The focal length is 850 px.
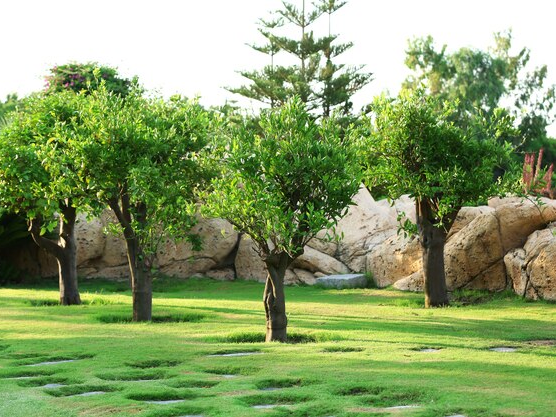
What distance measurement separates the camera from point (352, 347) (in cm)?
1018

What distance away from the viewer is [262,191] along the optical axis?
10765mm

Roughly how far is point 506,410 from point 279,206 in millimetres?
4943

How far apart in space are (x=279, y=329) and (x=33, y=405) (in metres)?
4.73

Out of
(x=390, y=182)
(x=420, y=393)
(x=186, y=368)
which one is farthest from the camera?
(x=390, y=182)

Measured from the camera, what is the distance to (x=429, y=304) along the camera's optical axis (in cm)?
1675

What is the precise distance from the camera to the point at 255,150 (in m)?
10.9

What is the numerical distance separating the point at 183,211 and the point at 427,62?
4752 cm

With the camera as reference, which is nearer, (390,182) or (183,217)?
(183,217)

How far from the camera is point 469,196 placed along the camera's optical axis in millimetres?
15900

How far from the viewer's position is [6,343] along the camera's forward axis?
36.4ft

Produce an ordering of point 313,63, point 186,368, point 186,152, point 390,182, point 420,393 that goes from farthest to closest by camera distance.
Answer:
point 313,63
point 390,182
point 186,152
point 186,368
point 420,393

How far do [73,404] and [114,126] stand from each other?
6527 millimetres

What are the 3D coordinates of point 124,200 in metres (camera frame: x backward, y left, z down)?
(-14.14, 2.56, -0.13)

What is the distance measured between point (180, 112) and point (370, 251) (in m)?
10.1

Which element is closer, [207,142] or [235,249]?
[207,142]

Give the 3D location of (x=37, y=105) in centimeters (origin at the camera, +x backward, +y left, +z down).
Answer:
(-1595, 453, -194)

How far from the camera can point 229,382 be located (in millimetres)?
7943

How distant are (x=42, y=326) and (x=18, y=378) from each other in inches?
181

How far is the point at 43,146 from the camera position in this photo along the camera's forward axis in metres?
13.7

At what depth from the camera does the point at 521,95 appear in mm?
60364

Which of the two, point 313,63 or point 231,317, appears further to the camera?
point 313,63

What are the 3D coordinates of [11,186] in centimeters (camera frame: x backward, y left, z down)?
(-1530, 482, -40)
